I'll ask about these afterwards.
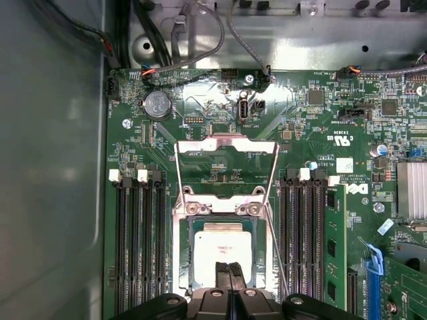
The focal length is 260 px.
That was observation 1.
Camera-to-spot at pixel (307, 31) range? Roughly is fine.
0.22 m
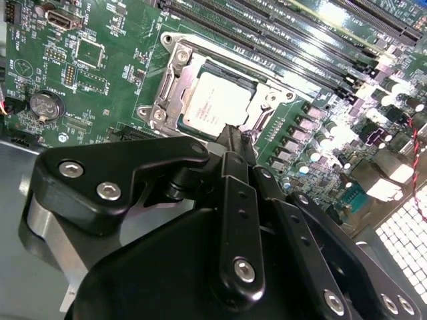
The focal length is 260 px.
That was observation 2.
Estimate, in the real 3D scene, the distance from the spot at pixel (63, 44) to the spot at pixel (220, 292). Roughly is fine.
0.18 m
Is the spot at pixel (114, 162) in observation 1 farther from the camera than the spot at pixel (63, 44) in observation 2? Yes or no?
Yes
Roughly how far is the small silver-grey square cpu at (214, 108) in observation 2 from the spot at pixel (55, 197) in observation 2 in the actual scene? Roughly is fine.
0.14 m
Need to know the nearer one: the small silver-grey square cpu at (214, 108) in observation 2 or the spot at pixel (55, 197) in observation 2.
The spot at pixel (55, 197) in observation 2
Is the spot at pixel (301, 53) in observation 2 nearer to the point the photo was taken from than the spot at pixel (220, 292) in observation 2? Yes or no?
No
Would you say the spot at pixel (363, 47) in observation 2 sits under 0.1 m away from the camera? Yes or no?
No
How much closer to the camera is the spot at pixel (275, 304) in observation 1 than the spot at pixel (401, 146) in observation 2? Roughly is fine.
0.10 m
